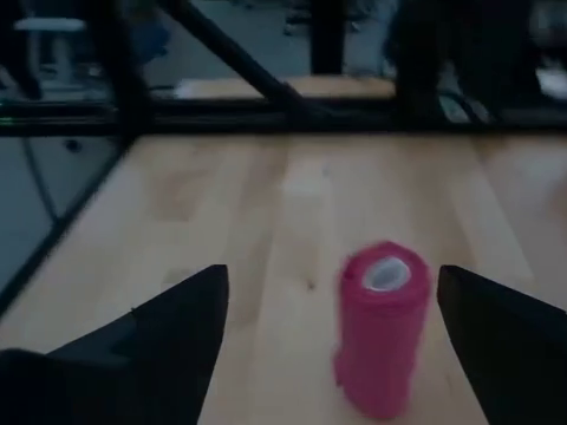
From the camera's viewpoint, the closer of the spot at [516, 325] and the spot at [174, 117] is the spot at [516, 325].
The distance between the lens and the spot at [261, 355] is twenty-six centimetres.
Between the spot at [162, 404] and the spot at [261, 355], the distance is twenty-one centimetres.
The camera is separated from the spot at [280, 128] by forty-nine centimetres.
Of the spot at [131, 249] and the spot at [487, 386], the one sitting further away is the spot at [131, 249].
